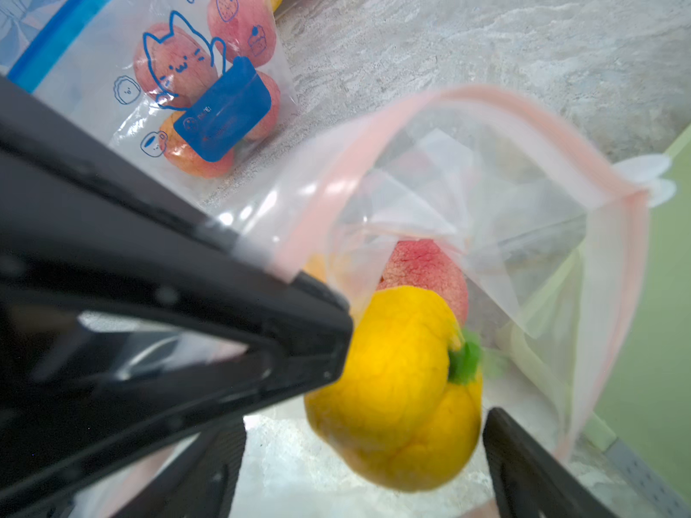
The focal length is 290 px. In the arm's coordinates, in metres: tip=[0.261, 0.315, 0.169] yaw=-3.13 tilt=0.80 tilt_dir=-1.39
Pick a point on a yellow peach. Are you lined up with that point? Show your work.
Yellow peach: pixel (392, 385)
Spot straight below the gripper: (368, 424)
Gap right in the image ≈ 0.010 m
Gap up in the image ≈ 0.012 m
Image right, in the arm's axes = (cos(yaw), sin(yaw)) = (cos(-3.13), sin(-3.13)) = (-1.000, -0.012)
Image up, in the arm's axes = (-sin(yaw), cos(yaw)) = (0.012, -1.000)
Move = gap right × image right + gap up × image up = 0.010 × (-1.000, -0.012) + 0.012 × (0.012, -1.000) = (-0.010, -0.012) m
Goal = tip + move = (0.261, 0.315) + (-0.010, -0.012) = (0.251, 0.303) m
Distance to move = √((-0.010)² + (-0.012)²) = 0.016 m
Lined up (within 0.02 m)? 0.016 < 0.02, so yes
